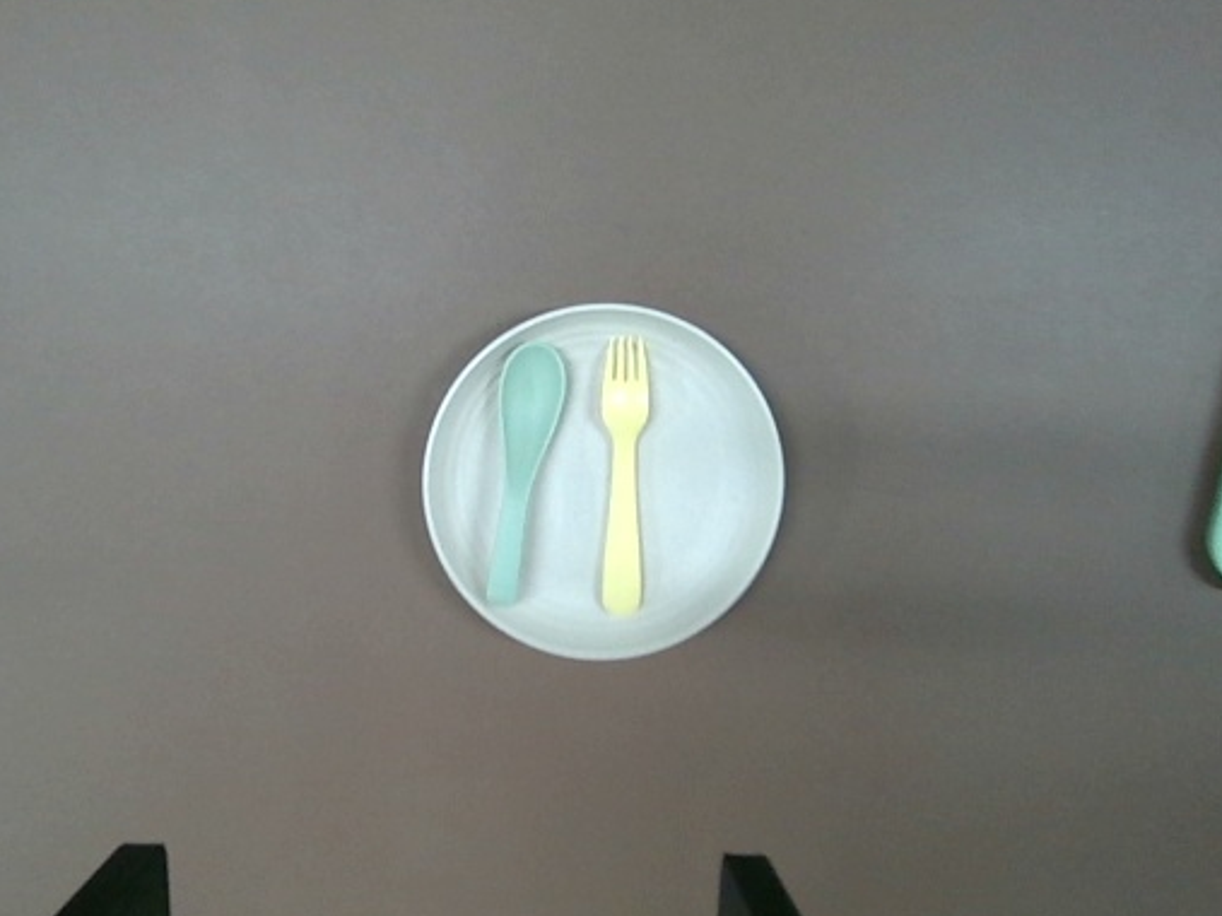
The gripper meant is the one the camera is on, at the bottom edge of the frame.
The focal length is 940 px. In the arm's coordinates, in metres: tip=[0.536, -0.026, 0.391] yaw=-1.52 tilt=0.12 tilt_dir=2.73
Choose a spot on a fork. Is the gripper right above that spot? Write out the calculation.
Fork: pixel (627, 396)
Spot straight below the gripper: (522, 529)
Gap right in the picture ≈ 0.059 m
Gap up in the picture ≈ 0.075 m
Picture right, in the arm's axes = (cos(yaw), sin(yaw)) = (cos(-1.52), sin(-1.52)) = (0.051, -0.999)
Picture up, in the arm's axes = (-sin(yaw), cos(yaw)) = (0.999, 0.051)
Move = gap right × picture right + gap up × picture up = 0.059 × (0.051, -0.999) + 0.075 × (0.999, 0.051) = (0.078, -0.055) m
New position = tip + move = (0.536, -0.026) + (0.078, -0.055) = (0.614, -0.081) m
Length of the move = √(0.078² + (-0.055)²) = 0.095 m
Lined up (within 0.02 m)? 0.095 ≥ 0.02, so no
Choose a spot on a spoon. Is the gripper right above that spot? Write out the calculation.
Spoon: pixel (531, 398)
Spot straight below the gripper: (522, 529)
Gap right in the picture ≈ 0.006 m
Gap up in the picture ≈ 0.075 m
Picture right, in the arm's axes = (cos(yaw), sin(yaw)) = (cos(-1.52), sin(-1.52)) = (0.051, -0.999)
Picture up, in the arm's axes = (-sin(yaw), cos(yaw)) = (0.999, 0.051)
Move = gap right × picture right + gap up × picture up = 0.006 × (0.051, -0.999) + 0.075 × (0.999, 0.051) = (0.075, -0.002) m
New position = tip + move = (0.536, -0.026) + (0.075, -0.002) = (0.611, -0.028) m
Length of the move = √(0.075² + (-0.002)²) = 0.075 m
Lined up (within 0.02 m)? 0.075 ≥ 0.02, so no
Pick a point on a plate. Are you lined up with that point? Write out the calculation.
Plate: pixel (707, 471)
Spot straight below the gripper: (522, 529)
Gap right in the picture ≈ 0.106 m
Gap up in the picture ≈ 0.032 m
Picture right, in the arm's axes = (cos(yaw), sin(yaw)) = (cos(-1.52), sin(-1.52)) = (0.051, -0.999)
Picture up, in the arm's axes = (-sin(yaw), cos(yaw)) = (0.999, 0.051)
Move = gap right × picture right + gap up × picture up = 0.106 × (0.051, -0.999) + 0.032 × (0.999, 0.051) = (0.037, -0.104) m
New position = tip + move = (0.536, -0.026) + (0.037, -0.104) = (0.573, -0.130) m
Length of the move = √(0.037² + (-0.104)²) = 0.110 m
Lined up (within 0.02 m)? 0.110 ≥ 0.02, so no
